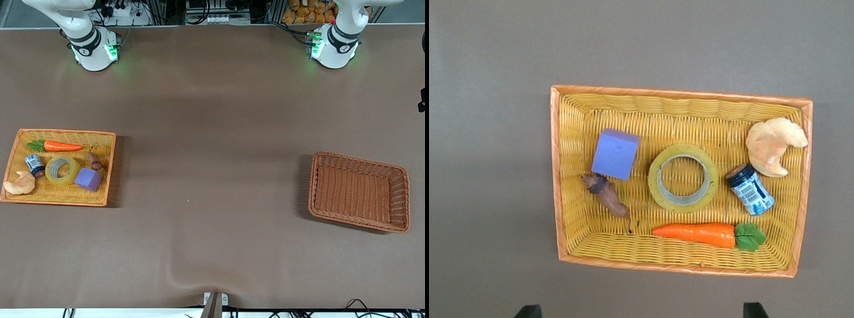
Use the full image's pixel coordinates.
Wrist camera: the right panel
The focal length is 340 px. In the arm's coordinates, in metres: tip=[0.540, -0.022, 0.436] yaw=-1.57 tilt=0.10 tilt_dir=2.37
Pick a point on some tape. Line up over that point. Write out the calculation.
Tape: pixel (682, 177)
Where the gripper would land: (674, 173)
Error right in the picture ~ 0.013 m
Error up in the picture ~ -0.008 m
Picture right, in the arm's axes = (cos(yaw), sin(yaw)) = (cos(-1.57), sin(-1.57)) = (0.001, -1.000)
Picture up, in the arm's axes = (-sin(yaw), cos(yaw)) = (1.000, 0.001)
Move = error right * picture right + error up * picture up = 0.013 * (0.001, -1.000) + (-0.008) * (1.000, 0.001) = (-0.008, -0.013) m
Target = tip + move = (0.540, -0.022) + (-0.008, -0.013) = (0.532, -0.035) m
Length of the move = sqrt((-0.008)**2 + (-0.013)**2) = 0.015 m
Lined up to begin with (within 0.02 m)? 0.015 < 0.02, so yes
